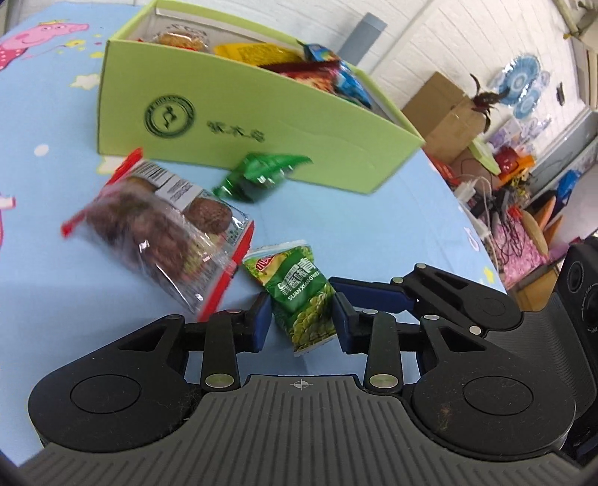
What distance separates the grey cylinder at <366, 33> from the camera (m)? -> 0.510
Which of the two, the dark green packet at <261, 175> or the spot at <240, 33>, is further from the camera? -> spot at <240, 33>
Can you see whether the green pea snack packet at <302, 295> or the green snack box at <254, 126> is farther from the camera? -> green snack box
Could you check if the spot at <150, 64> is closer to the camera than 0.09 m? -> no
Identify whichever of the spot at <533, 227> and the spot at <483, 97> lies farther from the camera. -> spot at <533, 227>
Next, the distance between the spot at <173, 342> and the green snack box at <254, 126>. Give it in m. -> 0.160
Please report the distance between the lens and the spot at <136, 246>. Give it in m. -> 0.118
